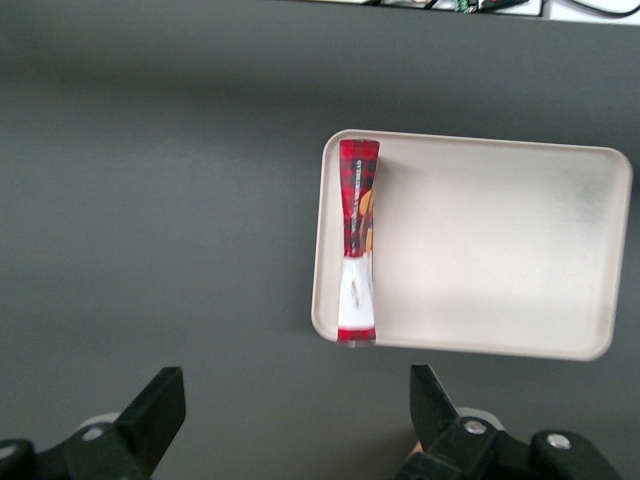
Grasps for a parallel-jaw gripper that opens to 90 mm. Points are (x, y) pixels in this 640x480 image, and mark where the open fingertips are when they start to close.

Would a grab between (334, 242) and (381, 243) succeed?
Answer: Yes

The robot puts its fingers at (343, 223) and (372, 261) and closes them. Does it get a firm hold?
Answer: No

